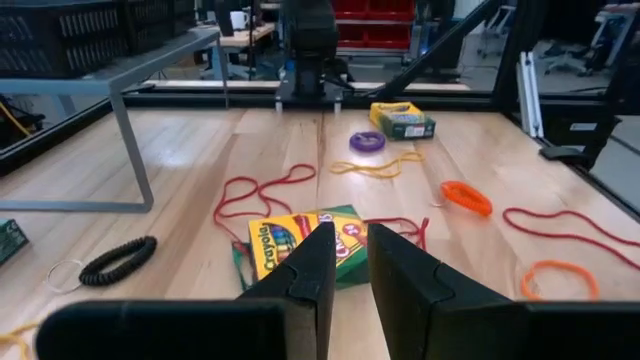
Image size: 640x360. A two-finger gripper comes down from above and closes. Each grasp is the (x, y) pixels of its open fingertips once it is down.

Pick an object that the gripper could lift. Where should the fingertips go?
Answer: [[100, 249], [142, 282]]

